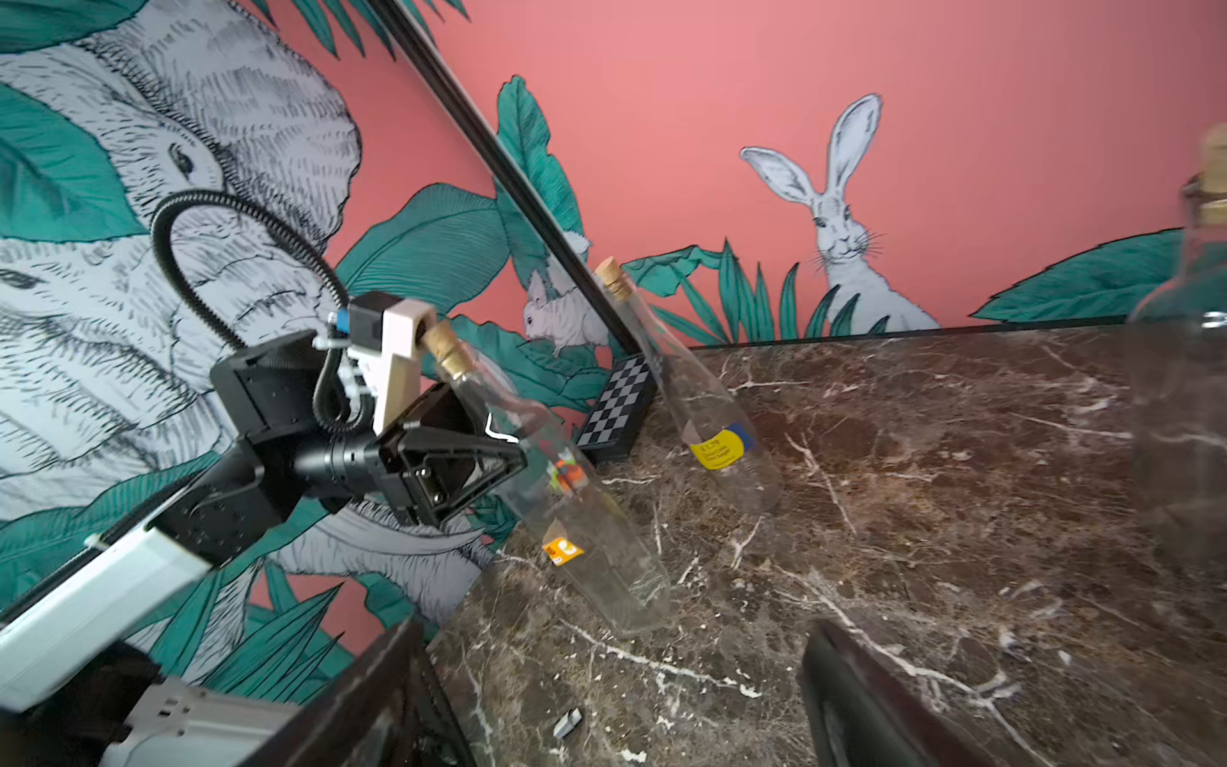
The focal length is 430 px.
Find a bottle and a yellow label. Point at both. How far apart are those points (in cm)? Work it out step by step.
Bottle: pixel (709, 417), depth ≈ 45.5 cm
Yellow label: pixel (717, 454), depth ≈ 47.2 cm
Difference across the image ≈ 4.1 cm
Depth difference = 47.2 − 45.5 = 1.7 cm
Straight-line distance = √(difference across the image² + depth difference²) = √(4.1² + 1.7²) = 4.4 cm
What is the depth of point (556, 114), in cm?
70.9
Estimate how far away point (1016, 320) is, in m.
0.512
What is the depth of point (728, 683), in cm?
42.1
